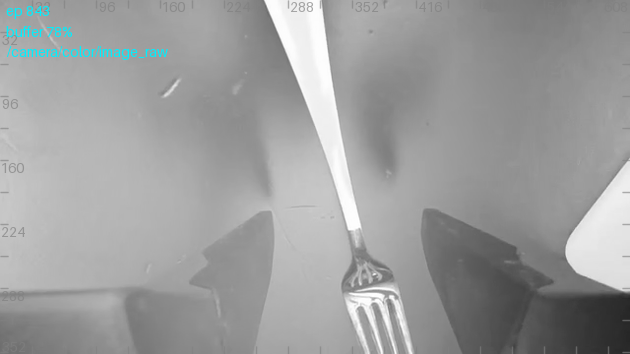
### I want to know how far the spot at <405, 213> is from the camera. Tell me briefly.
5.1 inches, roughly.

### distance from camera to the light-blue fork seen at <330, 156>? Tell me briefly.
Looks like 4.4 inches.

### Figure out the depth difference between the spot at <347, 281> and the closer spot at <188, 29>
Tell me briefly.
Roughly 2.1 inches.

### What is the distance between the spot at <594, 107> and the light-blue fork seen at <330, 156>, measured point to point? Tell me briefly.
approx 3.9 inches

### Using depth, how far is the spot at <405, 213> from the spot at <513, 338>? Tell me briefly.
About 2.7 inches apart.

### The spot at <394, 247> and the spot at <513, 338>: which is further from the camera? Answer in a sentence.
My answer is the spot at <394, 247>.

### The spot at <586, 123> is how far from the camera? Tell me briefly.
Approximately 4.7 inches.

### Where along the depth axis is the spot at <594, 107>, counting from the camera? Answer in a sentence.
It's 4.6 inches away.

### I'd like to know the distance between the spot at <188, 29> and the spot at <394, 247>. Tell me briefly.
roughly 4.4 inches

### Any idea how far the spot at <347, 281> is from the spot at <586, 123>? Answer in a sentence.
That's roughly 4.4 inches.

